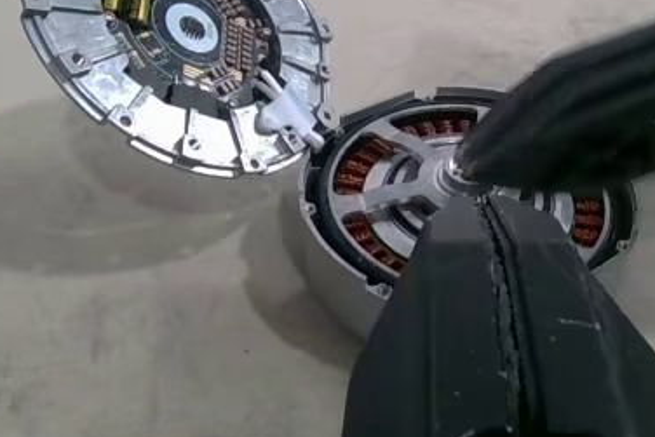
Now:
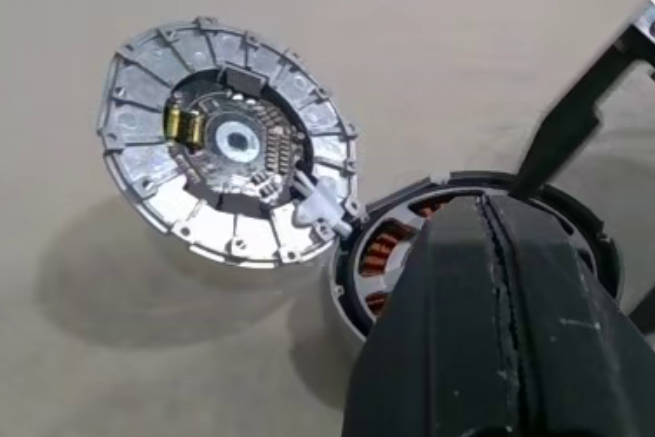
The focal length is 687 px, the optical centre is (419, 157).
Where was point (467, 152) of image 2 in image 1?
[449, 76]
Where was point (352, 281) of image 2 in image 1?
[326, 199]
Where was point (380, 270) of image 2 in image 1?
[358, 190]
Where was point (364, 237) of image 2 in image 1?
[339, 152]
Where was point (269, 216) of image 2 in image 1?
[228, 117]
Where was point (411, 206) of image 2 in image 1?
[393, 121]
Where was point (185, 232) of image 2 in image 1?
[125, 122]
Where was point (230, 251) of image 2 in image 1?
[181, 151]
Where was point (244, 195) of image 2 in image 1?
[199, 90]
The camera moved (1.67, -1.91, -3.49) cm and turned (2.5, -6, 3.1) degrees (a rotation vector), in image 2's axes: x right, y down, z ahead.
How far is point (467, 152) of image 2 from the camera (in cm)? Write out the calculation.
In image 1: (449, 76)
Lens distortion: small
Without the rotation = (449, 76) rotated by (-2.5, 6, -3.1) degrees = (518, 102)
Parallax in x = 518 - 467 = 51 px
Pixels from centre = 518 - 419 = 99 px
Depth = (focal length * move right - pixels from centre * move ahead) / parallax = (687 * 1.67 - 99 * (-3.49)) / 51 = (1147.29 - (-345.51)) / 51 = 1492.8 / 51 = 29.3 cm
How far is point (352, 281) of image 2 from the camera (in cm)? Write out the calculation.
In image 1: (326, 199)
Lens distortion: small
Without the rotation = (326, 199) rotated by (-2.5, 6, -3.1) degrees = (401, 232)
Parallax in x = 401 - 352 = 49 px
Pixels from centre = 401 - 419 = -18 px
Depth = (focal length * move right - pixels from centre * move ahead) / parallax = (687 * 1.67 - (-18) * (-3.49)) / 49 = (1147.29 - 62.82) / 49 = 1084.47 / 49 = 22.1 cm
